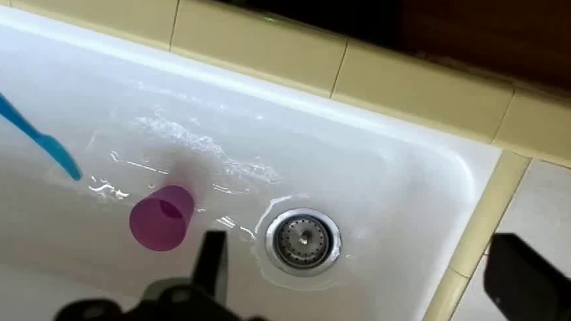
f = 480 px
### For a 7 centimeters opening, is the metal drain seen at column 302, row 234 narrow enough? Reply YES or NO.
NO

### Any idea how wide the purple cup is?
9.7 centimeters

